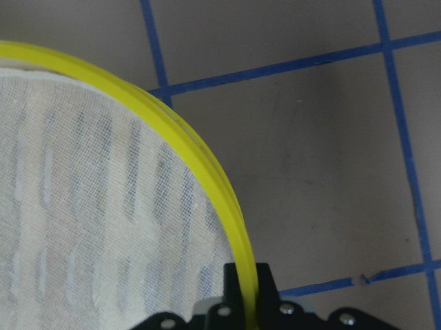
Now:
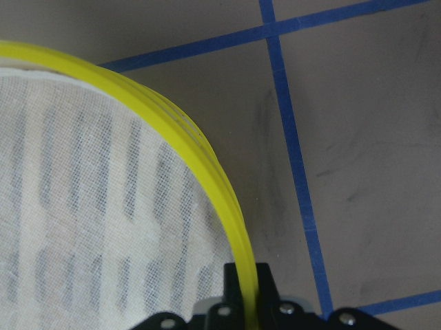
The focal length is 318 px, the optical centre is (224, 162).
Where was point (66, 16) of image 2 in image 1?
hidden
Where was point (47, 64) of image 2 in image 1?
moved
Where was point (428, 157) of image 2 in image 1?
[283, 186]
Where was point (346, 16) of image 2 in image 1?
[221, 82]
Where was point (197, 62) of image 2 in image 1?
hidden
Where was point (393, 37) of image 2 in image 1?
[256, 98]
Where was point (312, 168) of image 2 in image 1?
hidden
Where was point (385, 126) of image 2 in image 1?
[250, 163]
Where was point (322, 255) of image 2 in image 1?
hidden
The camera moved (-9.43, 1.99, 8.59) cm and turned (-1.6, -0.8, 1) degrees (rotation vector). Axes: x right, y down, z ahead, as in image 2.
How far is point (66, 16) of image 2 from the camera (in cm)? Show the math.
Same point in image 1: hidden, so can't triangulate
Depth by eye ≈ 24.9 cm
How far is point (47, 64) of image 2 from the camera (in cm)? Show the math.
Same point in image 1: it moved, so can't triangulate
Depth by eye ≈ 12.1 cm
